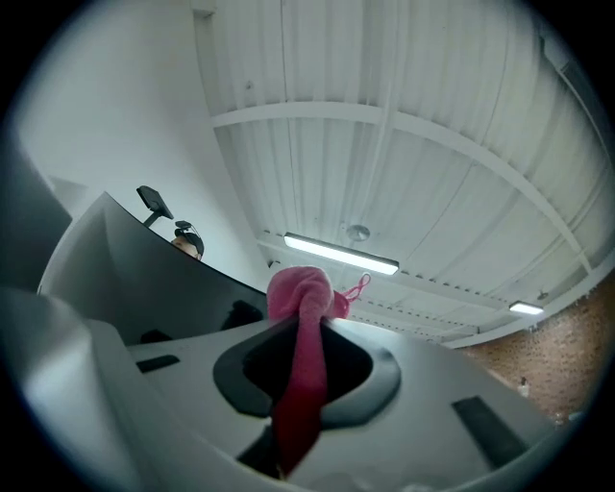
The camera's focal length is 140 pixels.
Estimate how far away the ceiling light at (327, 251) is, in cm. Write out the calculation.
Physical span ~ 116.1 cm
Opposite edges: (284, 240), (397, 270)
Span in the image = sqrt((397 - 284)**2 + (270 - 240)**2) = 117 px
Distance from the camera = focal length * physical span / span in the image = 140 * 116.1 / 117 = 138.9 cm
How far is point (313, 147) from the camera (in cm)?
109.3
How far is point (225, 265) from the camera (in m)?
1.767
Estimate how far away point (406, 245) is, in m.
1.449
